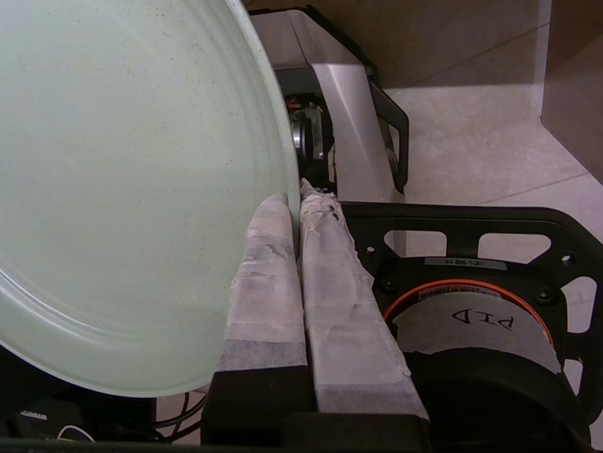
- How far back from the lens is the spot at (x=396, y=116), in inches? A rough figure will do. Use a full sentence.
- The z-distance from the camera to the spot at (x=396, y=116) is 32 in.
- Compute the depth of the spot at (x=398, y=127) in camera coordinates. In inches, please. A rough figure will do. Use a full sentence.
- In camera coordinates, the spot at (x=398, y=127) has a depth of 32 in.
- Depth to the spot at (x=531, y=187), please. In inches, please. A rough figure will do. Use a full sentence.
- In camera coordinates, the spot at (x=531, y=187) has a depth of 40 in.
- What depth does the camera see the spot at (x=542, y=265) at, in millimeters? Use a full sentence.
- The estimated depth of the spot at (x=542, y=265) from the camera is 247 mm.
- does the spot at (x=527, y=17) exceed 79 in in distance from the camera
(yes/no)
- no
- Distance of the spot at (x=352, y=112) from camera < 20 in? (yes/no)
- no
